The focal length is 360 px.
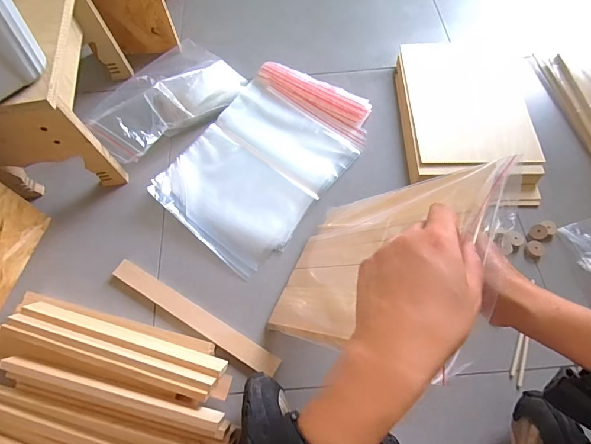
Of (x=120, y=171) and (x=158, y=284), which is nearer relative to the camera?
(x=158, y=284)

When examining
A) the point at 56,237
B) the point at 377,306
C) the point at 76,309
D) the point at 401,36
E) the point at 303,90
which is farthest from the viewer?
the point at 401,36

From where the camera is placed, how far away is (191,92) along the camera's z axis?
68.6 cm

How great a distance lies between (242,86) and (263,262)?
371 mm

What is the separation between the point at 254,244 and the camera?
23.79 inches

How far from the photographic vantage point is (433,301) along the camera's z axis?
238 mm

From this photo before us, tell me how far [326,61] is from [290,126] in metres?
0.211

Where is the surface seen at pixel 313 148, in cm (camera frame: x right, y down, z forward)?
(3.3, -13.6, 67.5)

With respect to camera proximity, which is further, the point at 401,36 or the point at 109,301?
the point at 401,36

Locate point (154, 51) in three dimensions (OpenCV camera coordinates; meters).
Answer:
(-0.318, -0.384, 0.818)

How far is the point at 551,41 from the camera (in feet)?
2.576

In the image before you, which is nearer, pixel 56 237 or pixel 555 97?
pixel 56 237

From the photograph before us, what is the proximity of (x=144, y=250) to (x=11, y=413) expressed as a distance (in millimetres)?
269

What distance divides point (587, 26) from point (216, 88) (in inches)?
33.00

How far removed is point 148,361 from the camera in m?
0.479

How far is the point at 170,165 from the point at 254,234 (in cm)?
20.9

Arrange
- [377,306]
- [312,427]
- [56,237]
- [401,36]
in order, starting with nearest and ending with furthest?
[312,427]
[377,306]
[56,237]
[401,36]

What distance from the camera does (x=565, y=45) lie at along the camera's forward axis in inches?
30.20

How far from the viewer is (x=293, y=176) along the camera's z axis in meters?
0.652

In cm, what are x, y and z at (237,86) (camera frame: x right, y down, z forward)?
(-11.6, -27.1, 72.8)

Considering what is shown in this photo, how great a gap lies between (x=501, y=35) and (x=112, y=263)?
3.052 feet

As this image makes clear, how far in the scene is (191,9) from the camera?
87.9 cm

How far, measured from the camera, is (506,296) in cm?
29.5
